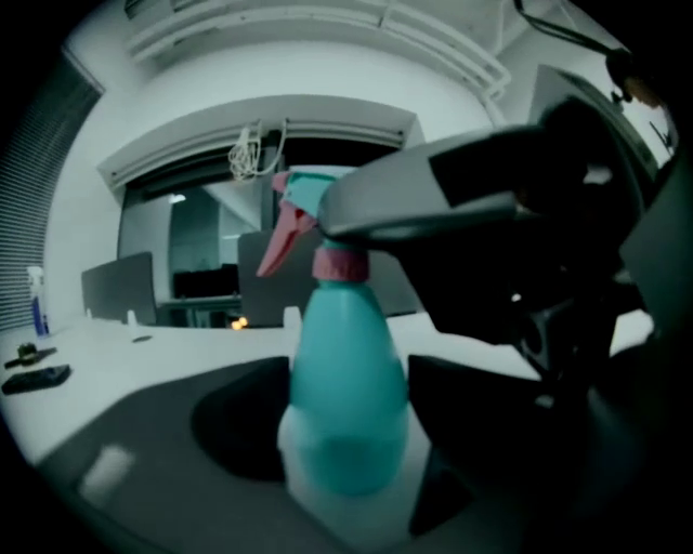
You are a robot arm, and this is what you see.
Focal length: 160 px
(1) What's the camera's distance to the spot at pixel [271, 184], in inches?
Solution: about 28.1in
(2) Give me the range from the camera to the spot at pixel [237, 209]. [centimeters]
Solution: about 98.9cm
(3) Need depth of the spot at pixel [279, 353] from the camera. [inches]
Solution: about 10.2in
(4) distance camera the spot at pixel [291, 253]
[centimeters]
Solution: about 38.0cm
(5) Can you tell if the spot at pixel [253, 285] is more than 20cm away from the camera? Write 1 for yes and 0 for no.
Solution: 1
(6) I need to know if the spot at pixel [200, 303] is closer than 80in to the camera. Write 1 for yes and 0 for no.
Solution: 1
